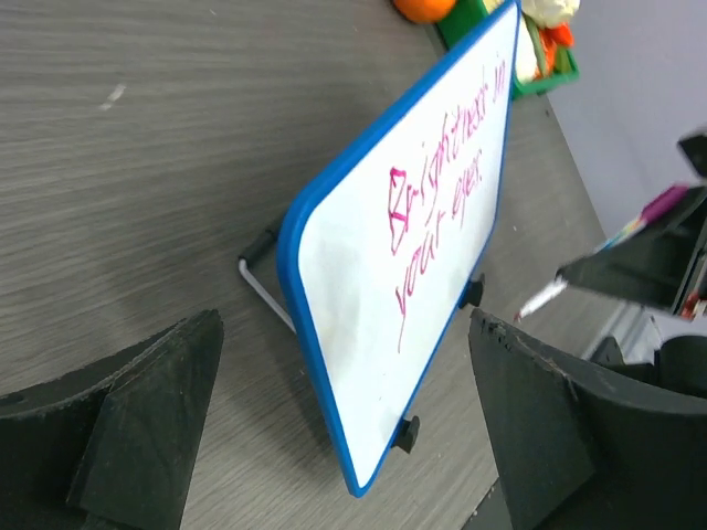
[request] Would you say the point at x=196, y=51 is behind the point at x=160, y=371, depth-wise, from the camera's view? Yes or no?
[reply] Yes
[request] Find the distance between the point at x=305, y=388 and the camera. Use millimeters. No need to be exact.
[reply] 281 millimeters
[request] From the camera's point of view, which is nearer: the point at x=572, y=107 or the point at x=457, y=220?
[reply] The point at x=457, y=220
